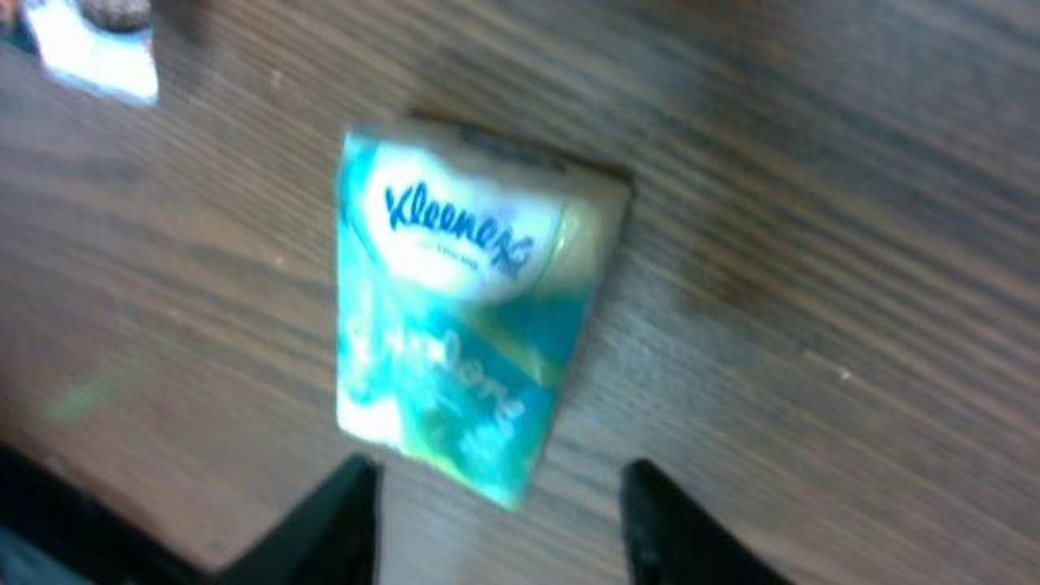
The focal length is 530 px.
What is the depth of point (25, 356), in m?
0.22
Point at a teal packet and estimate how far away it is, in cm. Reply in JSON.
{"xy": [481, 220], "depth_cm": 9.2}
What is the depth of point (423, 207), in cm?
9.4
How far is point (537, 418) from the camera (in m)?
0.11
